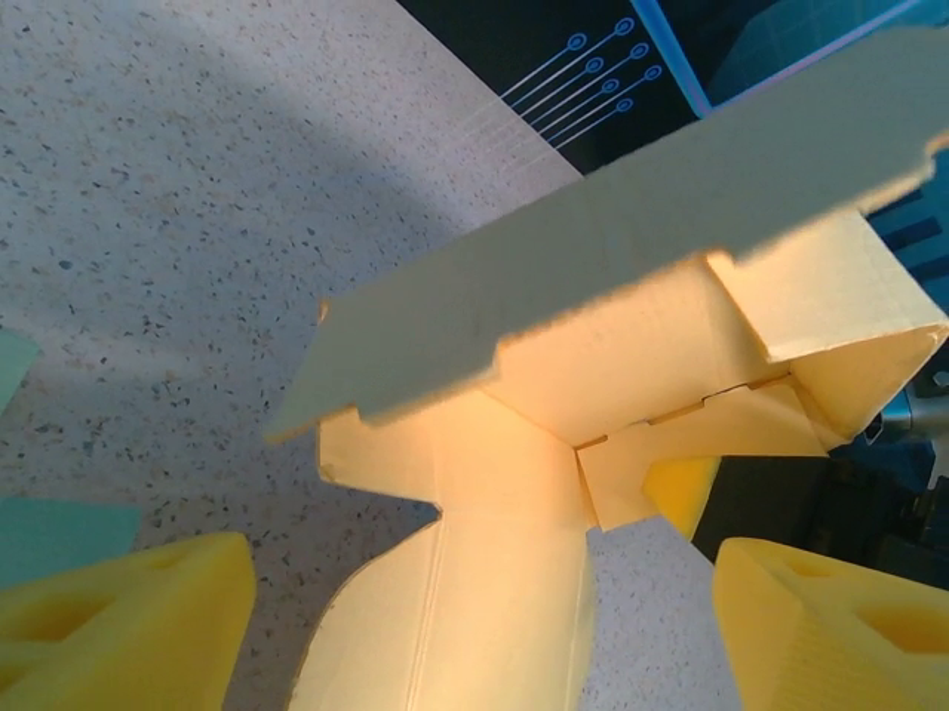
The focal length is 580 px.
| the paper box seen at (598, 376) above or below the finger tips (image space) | above |
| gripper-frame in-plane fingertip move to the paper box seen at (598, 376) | 0.040 meters to the right, 0.027 meters down |
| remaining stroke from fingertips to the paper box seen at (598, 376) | 0.111 meters |
